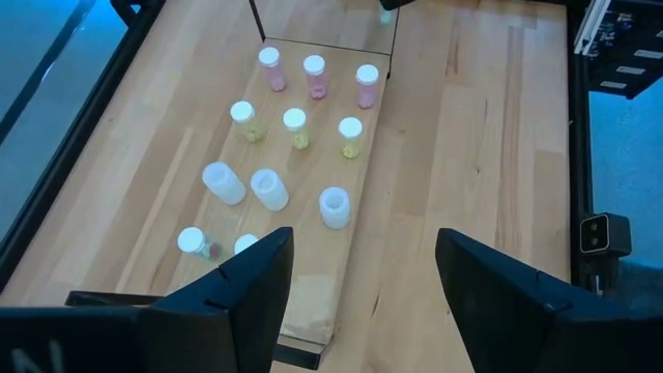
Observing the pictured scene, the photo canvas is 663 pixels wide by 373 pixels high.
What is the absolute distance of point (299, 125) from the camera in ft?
1.28

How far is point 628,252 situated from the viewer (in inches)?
14.86

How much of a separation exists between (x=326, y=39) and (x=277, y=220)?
1.113 ft

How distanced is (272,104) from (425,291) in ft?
1.06

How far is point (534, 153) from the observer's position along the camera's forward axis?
19.02 inches

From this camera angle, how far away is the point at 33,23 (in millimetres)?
1754

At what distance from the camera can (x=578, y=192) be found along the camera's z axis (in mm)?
457

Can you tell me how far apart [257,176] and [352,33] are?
34.7cm

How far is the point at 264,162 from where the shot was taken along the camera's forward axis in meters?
0.44

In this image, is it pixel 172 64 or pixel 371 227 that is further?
pixel 172 64

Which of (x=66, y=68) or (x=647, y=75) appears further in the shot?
(x=66, y=68)

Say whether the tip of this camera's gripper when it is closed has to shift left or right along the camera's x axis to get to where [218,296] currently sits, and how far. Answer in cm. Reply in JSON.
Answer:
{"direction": "left", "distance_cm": 3.2}

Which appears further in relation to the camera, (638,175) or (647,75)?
(638,175)

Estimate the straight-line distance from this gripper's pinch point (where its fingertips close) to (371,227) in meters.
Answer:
0.34

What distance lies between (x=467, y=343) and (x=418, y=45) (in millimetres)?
564

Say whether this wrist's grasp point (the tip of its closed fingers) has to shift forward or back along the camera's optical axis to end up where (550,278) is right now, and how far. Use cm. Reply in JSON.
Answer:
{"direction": "back", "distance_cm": 3.8}

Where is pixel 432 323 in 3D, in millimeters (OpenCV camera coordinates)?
(118, 163, 404)

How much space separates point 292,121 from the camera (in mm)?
391

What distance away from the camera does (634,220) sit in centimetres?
123.7

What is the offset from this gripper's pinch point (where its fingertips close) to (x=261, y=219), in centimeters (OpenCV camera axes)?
(-10.1, 1.8, 30.5)

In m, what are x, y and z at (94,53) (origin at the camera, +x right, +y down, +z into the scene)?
(-1.205, -0.683, 1.664)

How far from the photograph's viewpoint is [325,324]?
36.7 centimetres

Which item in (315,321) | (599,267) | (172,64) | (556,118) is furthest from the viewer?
(172,64)

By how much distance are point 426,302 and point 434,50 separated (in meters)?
0.40

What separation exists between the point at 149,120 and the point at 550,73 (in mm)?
645

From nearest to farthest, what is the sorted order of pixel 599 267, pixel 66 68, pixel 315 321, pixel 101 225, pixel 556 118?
1. pixel 315 321
2. pixel 599 267
3. pixel 101 225
4. pixel 556 118
5. pixel 66 68

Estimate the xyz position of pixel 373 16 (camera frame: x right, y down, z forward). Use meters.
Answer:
(0.068, -0.306, 0.589)
